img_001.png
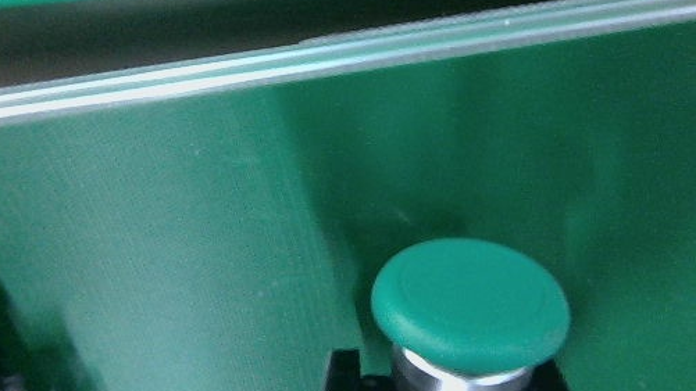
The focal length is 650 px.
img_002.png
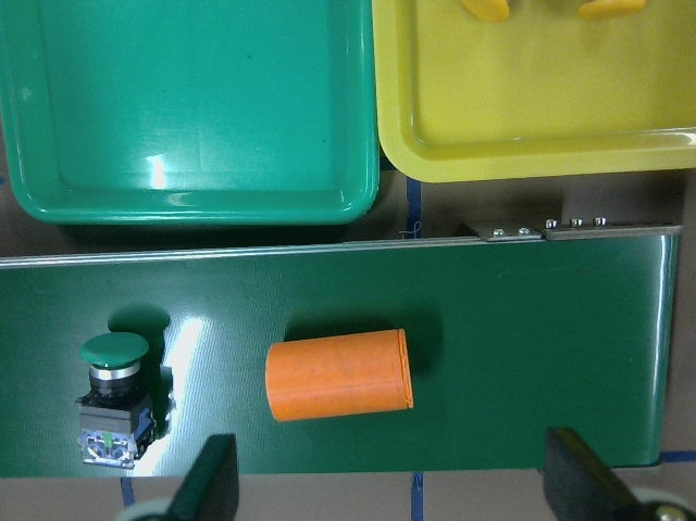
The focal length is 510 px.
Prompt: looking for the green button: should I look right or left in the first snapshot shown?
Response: right

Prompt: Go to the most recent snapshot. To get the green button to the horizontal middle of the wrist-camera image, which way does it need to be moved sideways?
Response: right

